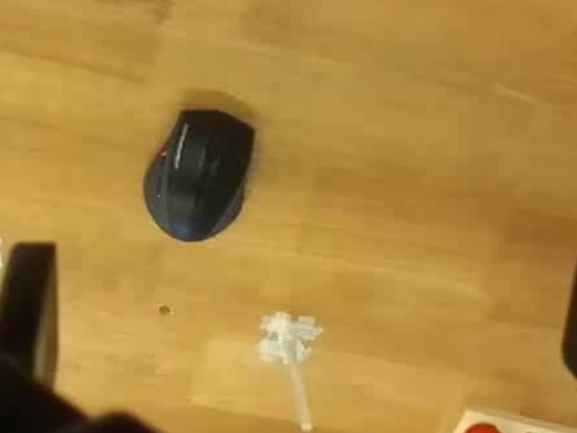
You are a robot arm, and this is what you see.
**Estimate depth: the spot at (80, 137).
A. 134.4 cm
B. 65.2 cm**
B

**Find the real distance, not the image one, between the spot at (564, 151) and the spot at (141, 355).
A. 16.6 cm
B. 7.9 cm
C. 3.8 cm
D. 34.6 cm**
D

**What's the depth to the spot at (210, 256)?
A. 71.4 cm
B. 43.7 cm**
A

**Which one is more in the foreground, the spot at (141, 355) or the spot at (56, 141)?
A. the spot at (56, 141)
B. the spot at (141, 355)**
A

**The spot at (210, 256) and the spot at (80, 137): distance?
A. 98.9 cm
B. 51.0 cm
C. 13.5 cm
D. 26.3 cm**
C

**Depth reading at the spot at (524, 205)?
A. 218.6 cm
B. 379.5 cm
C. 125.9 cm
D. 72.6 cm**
D

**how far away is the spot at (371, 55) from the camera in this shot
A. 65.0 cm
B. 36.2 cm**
A

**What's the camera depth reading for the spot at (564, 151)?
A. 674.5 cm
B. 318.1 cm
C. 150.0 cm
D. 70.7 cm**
D

